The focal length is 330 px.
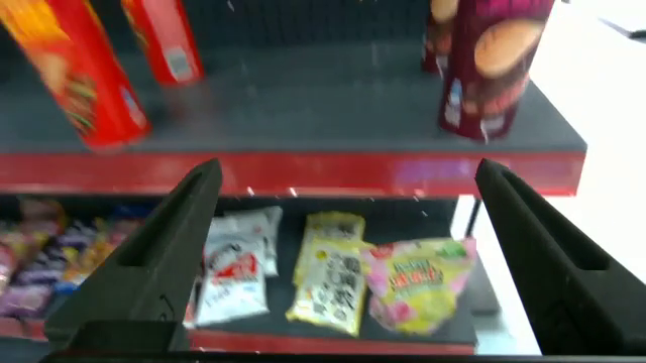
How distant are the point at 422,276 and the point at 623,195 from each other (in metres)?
1.486

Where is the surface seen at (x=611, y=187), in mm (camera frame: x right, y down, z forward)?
(1267, 11, 1480)

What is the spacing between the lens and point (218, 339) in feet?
2.052

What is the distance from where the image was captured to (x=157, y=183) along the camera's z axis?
33.2 cm

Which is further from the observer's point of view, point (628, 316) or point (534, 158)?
point (534, 158)

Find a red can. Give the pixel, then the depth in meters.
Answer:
[76,70], 0.276 meters

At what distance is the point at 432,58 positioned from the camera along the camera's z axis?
1.307ft

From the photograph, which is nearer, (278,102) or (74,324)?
(74,324)

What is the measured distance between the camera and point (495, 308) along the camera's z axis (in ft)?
3.735

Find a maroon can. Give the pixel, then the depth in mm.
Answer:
(495,61), 250 mm

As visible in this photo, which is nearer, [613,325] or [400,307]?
[613,325]

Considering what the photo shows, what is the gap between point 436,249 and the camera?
489 millimetres

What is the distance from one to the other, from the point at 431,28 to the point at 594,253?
1.164 feet

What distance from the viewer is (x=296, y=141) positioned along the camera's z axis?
31.7 cm

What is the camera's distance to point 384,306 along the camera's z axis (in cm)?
55.5

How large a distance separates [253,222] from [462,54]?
1.892ft

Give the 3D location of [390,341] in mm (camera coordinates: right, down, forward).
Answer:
(115, 277, 588)

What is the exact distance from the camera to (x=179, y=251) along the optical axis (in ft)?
0.296
